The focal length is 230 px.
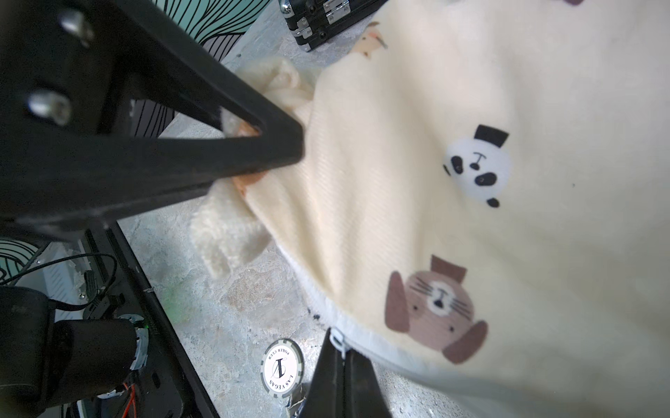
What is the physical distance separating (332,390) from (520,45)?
6.48 inches

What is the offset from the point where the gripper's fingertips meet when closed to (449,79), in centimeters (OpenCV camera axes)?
(5.6, -11.1, 2.3)

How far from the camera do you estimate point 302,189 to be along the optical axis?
81 millimetres

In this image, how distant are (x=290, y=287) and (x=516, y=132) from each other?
0.202 m

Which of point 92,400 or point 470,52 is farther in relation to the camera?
point 92,400

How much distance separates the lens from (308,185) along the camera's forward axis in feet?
0.266

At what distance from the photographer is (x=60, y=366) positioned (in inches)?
7.72

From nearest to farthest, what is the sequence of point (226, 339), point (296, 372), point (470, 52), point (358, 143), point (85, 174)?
point (85, 174), point (358, 143), point (470, 52), point (296, 372), point (226, 339)

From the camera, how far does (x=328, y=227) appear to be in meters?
0.077

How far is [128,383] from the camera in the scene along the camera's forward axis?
0.233 m

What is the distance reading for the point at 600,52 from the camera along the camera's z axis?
0.120 m

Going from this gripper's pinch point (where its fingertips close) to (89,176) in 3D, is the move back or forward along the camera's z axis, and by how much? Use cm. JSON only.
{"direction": "back", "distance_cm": 4.0}

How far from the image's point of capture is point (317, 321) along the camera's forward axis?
0.208 metres

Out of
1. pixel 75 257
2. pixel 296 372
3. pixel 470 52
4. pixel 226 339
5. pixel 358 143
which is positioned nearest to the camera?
pixel 358 143

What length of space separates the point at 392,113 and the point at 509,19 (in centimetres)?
9.3

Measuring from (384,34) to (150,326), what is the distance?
33.3 centimetres

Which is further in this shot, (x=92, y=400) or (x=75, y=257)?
(x=75, y=257)

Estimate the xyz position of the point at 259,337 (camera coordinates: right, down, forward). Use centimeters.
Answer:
(-7.2, 11.4, 22.1)

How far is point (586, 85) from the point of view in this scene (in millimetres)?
118

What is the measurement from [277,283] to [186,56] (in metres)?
0.194

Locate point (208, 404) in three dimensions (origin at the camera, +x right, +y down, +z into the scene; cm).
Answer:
(-11.7, 16.8, 21.4)

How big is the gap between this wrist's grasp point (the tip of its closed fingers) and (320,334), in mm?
121

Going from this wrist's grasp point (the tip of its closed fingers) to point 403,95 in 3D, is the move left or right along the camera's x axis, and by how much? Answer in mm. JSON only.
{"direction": "right", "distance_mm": 29}

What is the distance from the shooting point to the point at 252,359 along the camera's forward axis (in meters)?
0.216

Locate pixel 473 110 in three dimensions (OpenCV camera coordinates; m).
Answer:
(0.066, -0.044, 0.113)

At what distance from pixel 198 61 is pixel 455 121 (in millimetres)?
109

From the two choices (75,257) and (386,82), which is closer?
(386,82)
